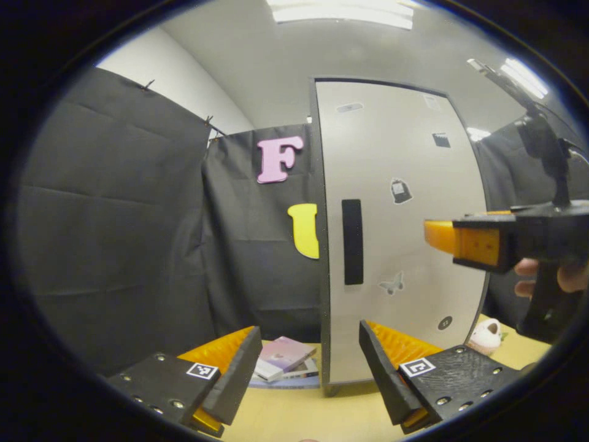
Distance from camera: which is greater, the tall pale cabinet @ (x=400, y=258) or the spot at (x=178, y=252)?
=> the spot at (x=178, y=252)
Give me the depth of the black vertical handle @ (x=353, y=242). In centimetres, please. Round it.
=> about 31 centimetres
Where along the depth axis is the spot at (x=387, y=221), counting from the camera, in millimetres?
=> about 308 millimetres
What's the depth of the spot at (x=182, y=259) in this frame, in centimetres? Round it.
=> about 86 centimetres
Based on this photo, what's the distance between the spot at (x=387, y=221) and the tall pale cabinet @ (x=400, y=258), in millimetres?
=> about 78 millimetres
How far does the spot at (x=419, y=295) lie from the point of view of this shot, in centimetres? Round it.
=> about 29 centimetres
